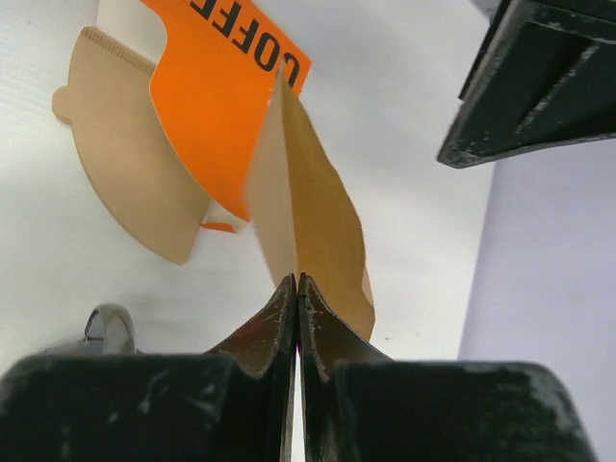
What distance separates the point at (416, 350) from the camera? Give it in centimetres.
about 46.6 centimetres
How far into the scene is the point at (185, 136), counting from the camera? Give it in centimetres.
about 21.5 centimetres
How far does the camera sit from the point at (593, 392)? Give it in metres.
about 0.411 metres
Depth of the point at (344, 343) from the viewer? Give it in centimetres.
about 8.3 centimetres
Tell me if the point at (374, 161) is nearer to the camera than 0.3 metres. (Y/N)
N
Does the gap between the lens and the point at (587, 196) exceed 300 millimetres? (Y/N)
Y
